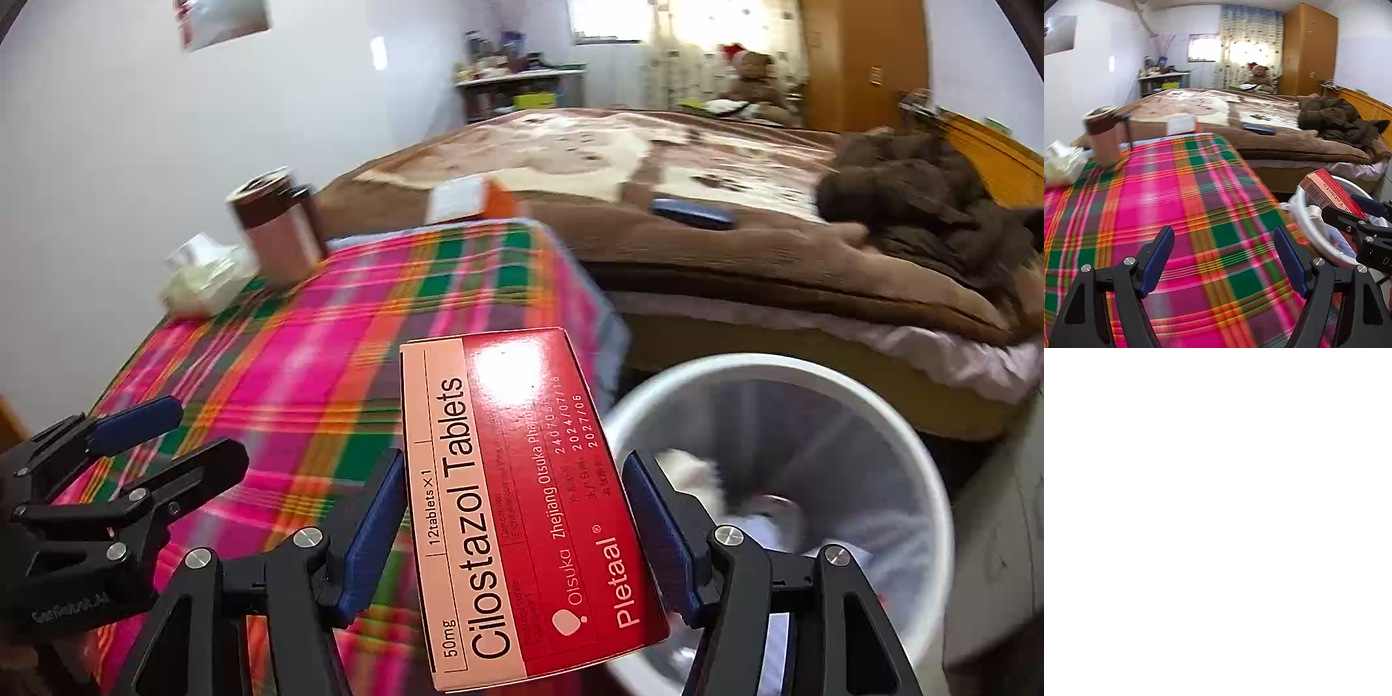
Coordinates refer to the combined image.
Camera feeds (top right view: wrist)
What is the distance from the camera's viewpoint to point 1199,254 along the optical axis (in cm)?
18.6

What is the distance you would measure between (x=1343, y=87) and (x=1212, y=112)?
66.43 inches

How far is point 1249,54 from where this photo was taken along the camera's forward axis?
2052 mm

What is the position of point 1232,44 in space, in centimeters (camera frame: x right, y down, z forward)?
(20.2, -200.1, 197.1)

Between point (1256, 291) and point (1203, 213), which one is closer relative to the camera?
point (1256, 291)

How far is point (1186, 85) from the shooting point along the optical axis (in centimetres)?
223.7

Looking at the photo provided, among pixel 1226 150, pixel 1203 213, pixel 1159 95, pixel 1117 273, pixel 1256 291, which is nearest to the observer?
pixel 1117 273

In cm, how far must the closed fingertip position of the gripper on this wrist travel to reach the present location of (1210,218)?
10.7

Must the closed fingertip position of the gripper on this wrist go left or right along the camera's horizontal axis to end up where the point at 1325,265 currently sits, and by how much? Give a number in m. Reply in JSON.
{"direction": "right", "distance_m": 0.051}

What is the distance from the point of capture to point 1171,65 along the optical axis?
220.3cm

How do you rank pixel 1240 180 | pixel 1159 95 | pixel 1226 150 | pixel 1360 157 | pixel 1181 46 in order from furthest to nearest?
pixel 1181 46
pixel 1159 95
pixel 1360 157
pixel 1226 150
pixel 1240 180

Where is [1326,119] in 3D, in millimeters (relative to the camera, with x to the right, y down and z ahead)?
(577, -304, 717)

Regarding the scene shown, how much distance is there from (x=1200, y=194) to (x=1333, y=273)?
233 millimetres

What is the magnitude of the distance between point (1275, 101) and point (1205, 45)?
65.26 inches

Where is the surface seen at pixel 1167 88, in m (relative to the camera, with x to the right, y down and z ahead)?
(-0.741, -1.272, 2.125)

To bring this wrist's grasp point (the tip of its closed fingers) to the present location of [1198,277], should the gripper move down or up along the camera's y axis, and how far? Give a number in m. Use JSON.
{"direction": "down", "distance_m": 0.074}

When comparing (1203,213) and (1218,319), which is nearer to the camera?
(1218,319)

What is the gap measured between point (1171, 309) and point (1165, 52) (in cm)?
298.5

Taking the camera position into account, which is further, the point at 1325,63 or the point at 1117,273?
the point at 1325,63

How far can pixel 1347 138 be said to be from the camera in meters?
0.68

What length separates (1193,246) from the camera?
195 mm

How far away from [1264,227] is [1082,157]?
0.44 meters

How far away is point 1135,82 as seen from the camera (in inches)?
74.55

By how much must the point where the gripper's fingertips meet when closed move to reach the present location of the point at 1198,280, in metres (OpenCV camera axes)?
(-0.027, 0.076, 0.030)

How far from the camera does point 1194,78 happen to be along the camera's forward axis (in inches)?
92.47

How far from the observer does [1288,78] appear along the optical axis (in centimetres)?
185.4

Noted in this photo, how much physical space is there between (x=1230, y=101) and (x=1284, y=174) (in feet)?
2.83
